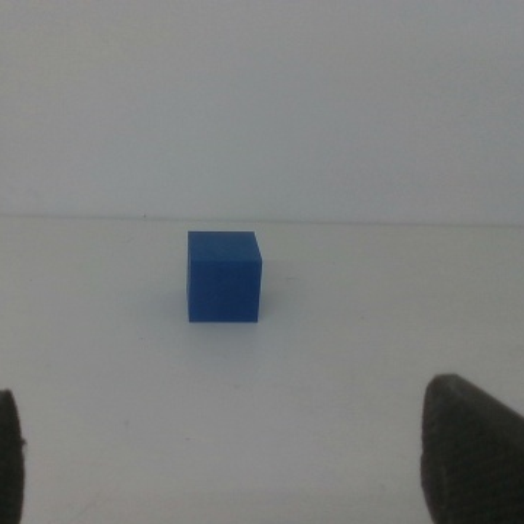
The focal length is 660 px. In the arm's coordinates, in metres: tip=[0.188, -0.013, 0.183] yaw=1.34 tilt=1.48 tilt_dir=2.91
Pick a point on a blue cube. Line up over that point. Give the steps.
Blue cube: pixel (224, 274)
Where the gripper would land: below the image
Offset right in the image ≈ 0.016 m
Offset up in the image ≈ 0.325 m
Image right, in the arm's axes = (cos(yaw), sin(yaw)) = (cos(1.34), sin(1.34)) = (0.229, 0.973)
Image up, in the arm's axes = (-sin(yaw), cos(yaw)) = (-0.973, 0.229)
Move = offset right · image right + offset up · image up = 0.016 · (0.229, 0.973) + 0.325 · (-0.973, 0.229) = (-0.313, 0.090) m
New position = tip + move = (0.188, -0.013) + (-0.313, 0.090) = (-0.125, 0.077) m
Length of the move = √((-0.313)² + 0.090²) = 0.326 m
Lined up before the move (within 0.02 m)? 0.326 ≥ 0.02, so no
